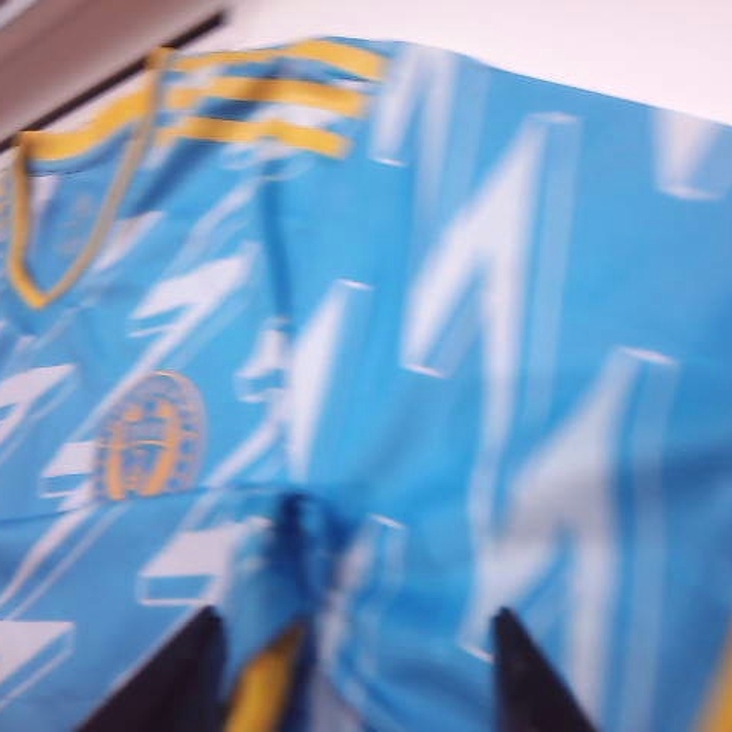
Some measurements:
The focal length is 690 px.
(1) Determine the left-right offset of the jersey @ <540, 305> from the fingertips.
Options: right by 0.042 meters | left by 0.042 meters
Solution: right by 0.042 meters
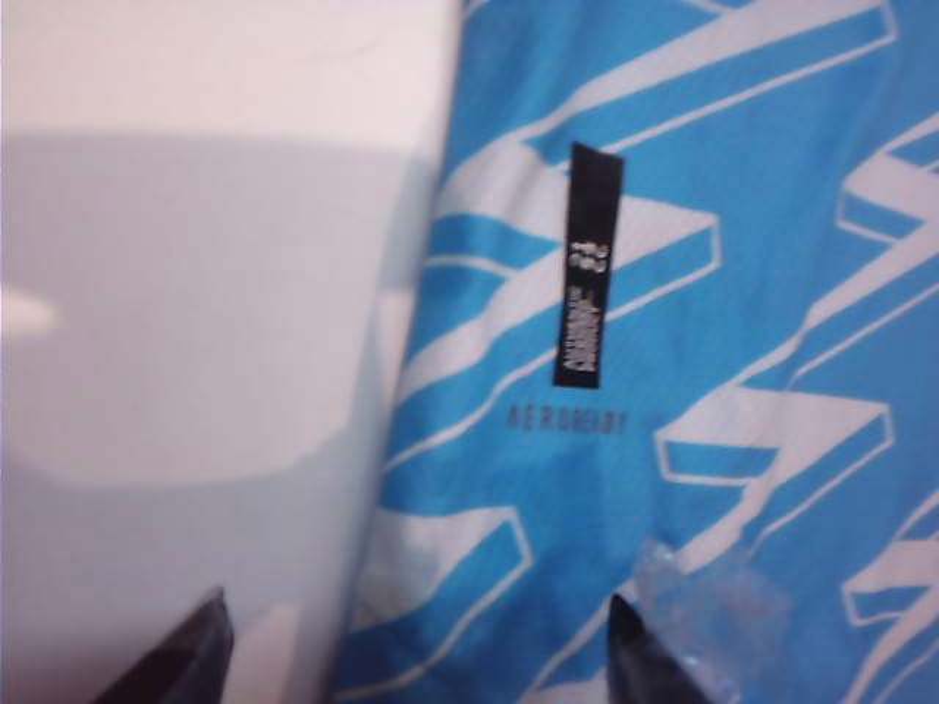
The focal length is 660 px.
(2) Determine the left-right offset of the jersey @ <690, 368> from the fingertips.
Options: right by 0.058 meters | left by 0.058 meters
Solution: right by 0.058 meters
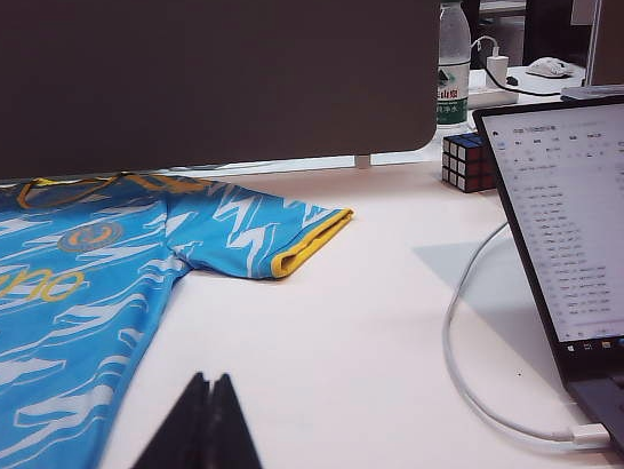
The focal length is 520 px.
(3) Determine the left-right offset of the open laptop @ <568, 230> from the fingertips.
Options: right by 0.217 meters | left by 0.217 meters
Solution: right by 0.217 meters
